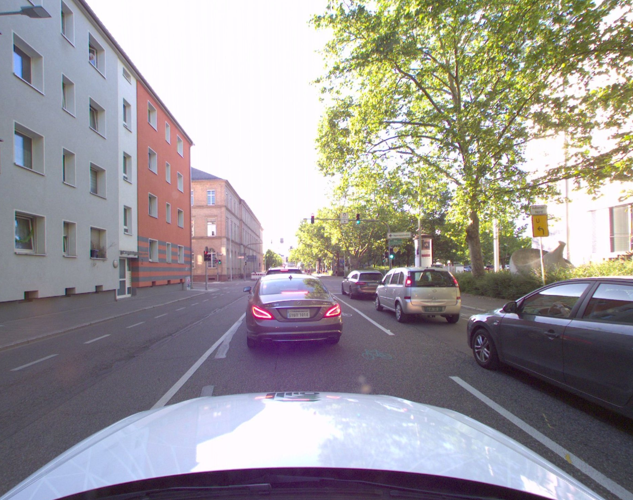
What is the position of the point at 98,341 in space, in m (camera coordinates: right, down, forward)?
(-5.10, 2.09, 7.11)

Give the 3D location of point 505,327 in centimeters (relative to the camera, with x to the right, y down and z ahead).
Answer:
(258, 108, 481)

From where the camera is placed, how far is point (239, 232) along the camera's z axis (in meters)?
55.8

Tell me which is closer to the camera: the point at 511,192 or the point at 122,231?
the point at 122,231

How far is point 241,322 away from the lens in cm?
937

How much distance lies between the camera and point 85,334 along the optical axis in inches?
316

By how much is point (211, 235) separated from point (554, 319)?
143 ft

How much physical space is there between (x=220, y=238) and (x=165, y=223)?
22.4 m

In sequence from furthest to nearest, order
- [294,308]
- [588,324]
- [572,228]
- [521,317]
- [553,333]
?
[572,228] > [294,308] > [521,317] > [553,333] > [588,324]

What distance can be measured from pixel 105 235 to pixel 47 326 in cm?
656

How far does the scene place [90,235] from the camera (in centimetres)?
1337

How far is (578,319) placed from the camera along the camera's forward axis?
3698mm

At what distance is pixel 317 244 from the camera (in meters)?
72.3

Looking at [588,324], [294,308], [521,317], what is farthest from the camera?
[294,308]

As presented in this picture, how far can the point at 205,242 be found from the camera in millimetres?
43585

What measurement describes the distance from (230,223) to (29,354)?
3930cm

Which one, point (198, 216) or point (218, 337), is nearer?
point (218, 337)

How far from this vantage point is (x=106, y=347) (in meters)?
6.55

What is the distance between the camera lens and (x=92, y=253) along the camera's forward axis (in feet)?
43.3

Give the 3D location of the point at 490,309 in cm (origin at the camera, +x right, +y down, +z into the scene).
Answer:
(266, 93, 540)

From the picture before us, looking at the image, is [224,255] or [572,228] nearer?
[572,228]

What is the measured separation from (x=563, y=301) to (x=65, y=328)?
1113 cm

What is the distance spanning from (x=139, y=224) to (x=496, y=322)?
59.2 ft
